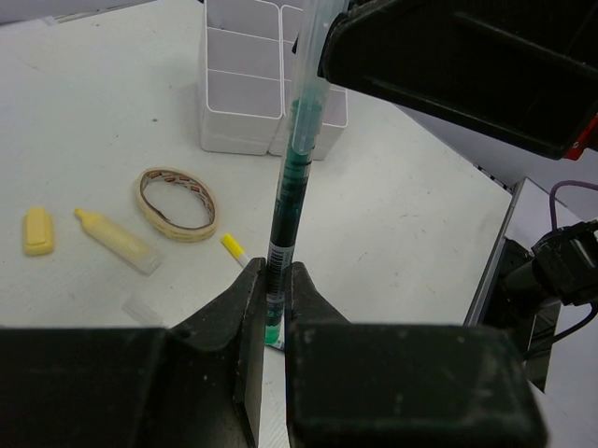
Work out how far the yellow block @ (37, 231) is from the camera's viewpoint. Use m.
roughly 0.344 meters
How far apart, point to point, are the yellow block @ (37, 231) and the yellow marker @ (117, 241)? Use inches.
roughly 2.7 inches
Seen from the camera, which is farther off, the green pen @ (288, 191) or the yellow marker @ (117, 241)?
the yellow marker
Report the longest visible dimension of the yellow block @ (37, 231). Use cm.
roughly 4.7 centimeters
